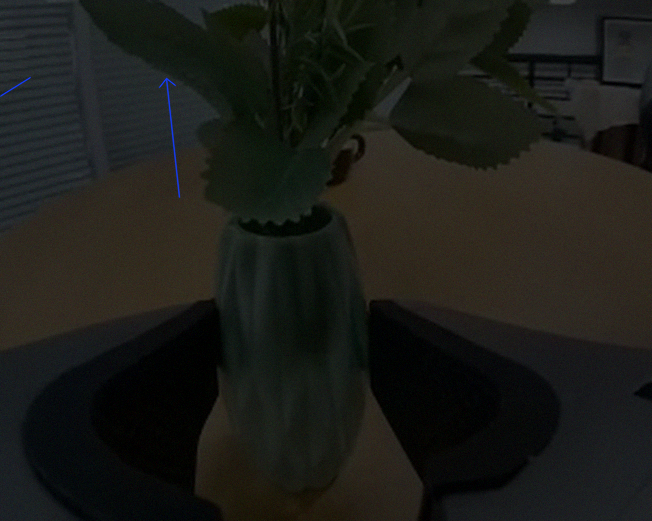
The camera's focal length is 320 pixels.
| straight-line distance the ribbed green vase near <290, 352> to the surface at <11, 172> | 30.7 in |
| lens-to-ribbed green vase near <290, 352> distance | 3.7 in |
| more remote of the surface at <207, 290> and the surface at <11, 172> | The surface at <11, 172> |
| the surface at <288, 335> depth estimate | 3.6 in |
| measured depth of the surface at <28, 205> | 21.6 in |
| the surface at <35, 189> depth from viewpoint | 21.5 in |
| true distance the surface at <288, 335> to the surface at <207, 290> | 7.5 in |
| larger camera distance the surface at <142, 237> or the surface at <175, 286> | The surface at <142, 237> |
